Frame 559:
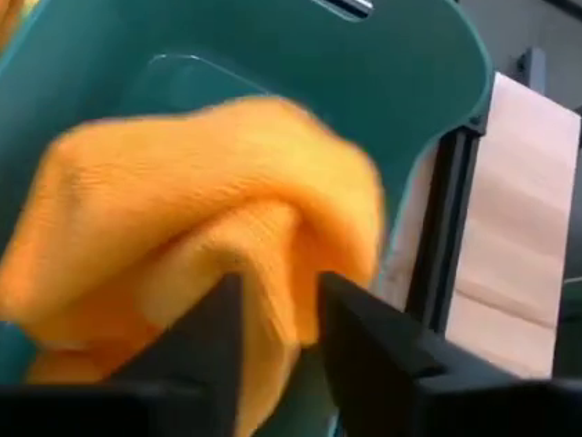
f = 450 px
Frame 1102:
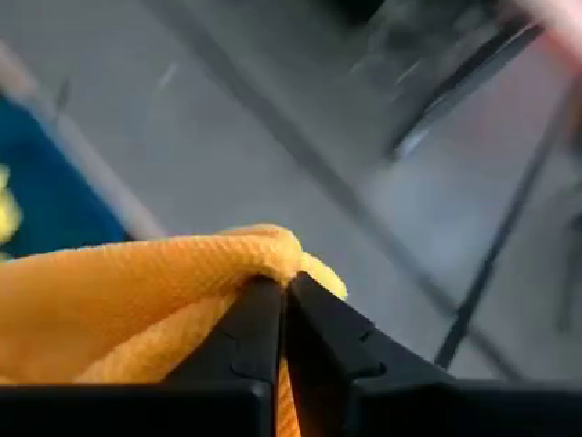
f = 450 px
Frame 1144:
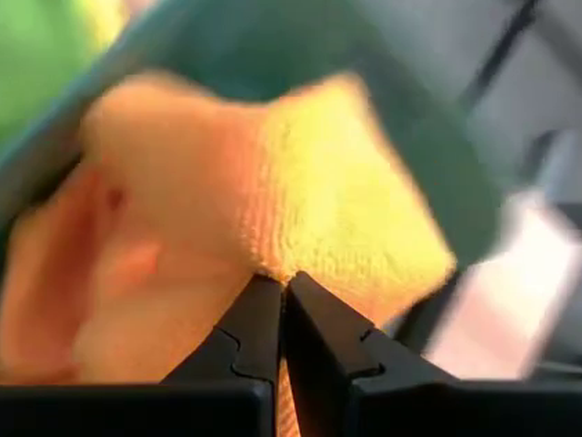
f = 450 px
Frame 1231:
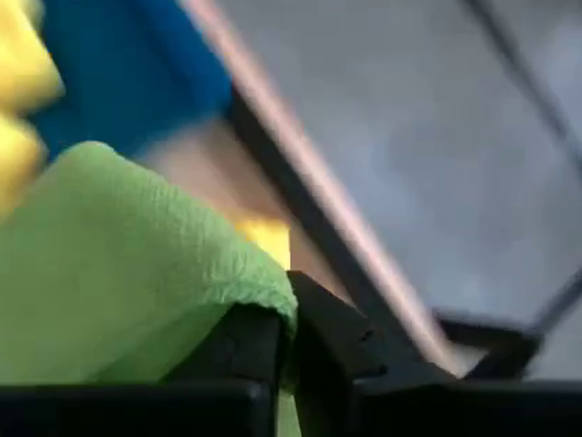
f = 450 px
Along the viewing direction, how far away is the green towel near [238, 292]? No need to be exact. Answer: Approximately 89mm.
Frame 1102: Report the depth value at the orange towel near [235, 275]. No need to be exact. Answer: Approximately 98mm.
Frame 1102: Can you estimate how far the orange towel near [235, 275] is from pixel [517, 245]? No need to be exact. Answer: Approximately 2929mm.
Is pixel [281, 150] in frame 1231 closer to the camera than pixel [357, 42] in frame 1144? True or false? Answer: False.
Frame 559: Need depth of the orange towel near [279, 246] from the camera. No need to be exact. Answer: Approximately 123mm.
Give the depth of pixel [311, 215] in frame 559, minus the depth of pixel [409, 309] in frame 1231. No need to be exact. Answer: -205mm.
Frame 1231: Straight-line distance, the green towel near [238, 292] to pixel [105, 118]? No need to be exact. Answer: Approximately 230mm.
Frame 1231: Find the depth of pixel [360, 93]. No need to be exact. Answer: Approximately 1457mm.
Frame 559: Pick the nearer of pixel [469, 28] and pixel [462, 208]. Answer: Pixel [469, 28].
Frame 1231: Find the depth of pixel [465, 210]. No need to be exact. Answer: Approximately 1560mm.
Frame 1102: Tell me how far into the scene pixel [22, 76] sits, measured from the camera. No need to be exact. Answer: Approximately 493mm.
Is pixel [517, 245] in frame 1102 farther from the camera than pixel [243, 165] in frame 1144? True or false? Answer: True.
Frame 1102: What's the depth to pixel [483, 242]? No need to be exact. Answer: Approximately 2552mm.
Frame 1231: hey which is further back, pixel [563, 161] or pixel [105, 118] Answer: Pixel [563, 161].
